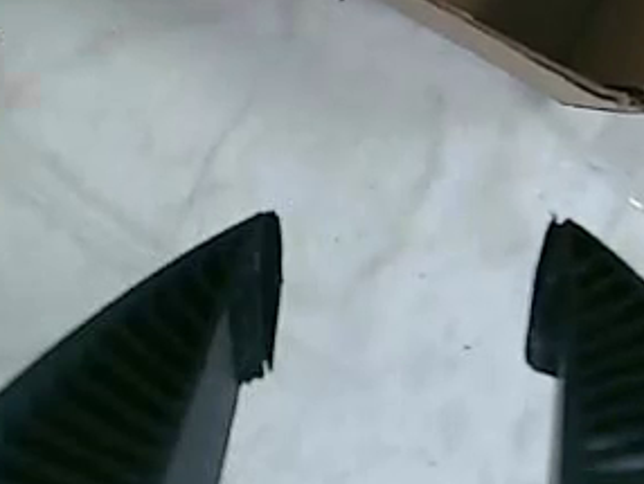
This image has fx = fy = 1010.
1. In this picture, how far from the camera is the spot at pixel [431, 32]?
222 millimeters, roughly.
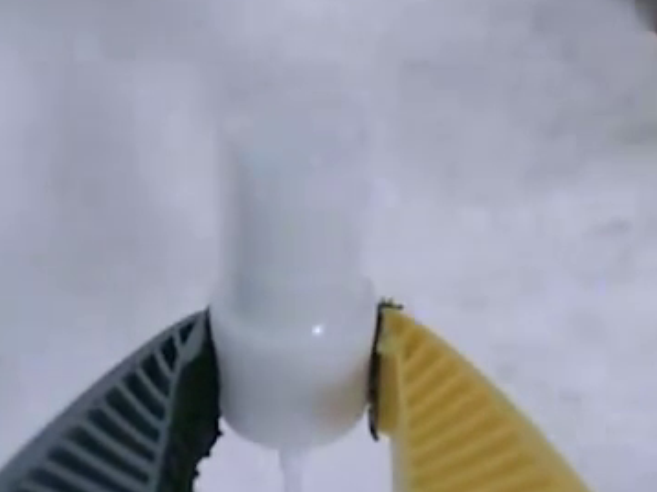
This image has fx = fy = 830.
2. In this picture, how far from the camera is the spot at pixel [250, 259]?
113 millimeters, roughly.
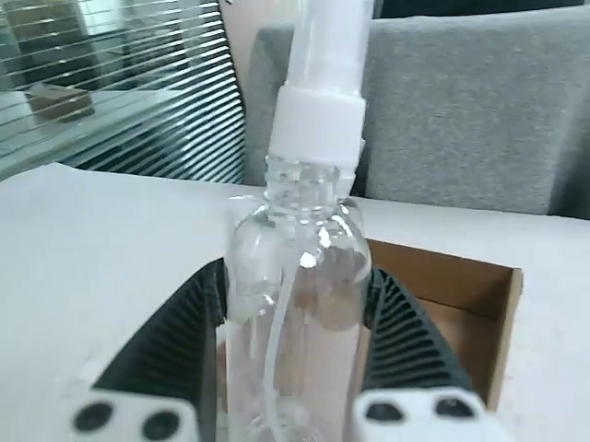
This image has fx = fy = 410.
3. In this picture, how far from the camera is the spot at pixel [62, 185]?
701 millimeters, roughly.
